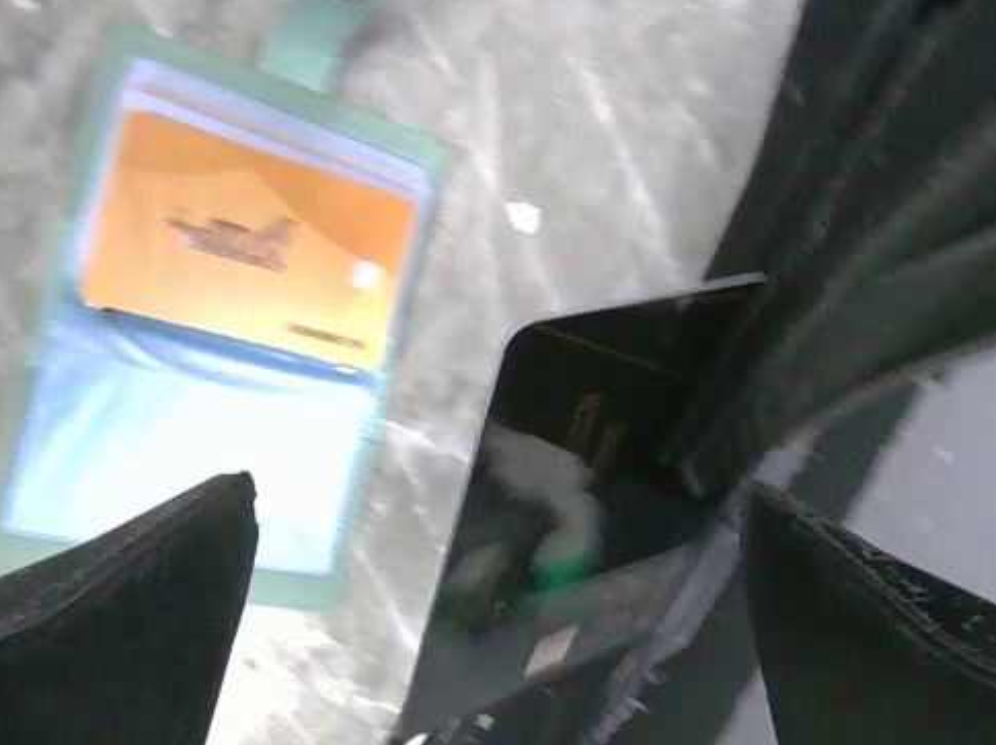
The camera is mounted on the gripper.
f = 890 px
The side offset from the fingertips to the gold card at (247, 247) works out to eight centimetres left.
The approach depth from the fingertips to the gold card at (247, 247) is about eleven centimetres.
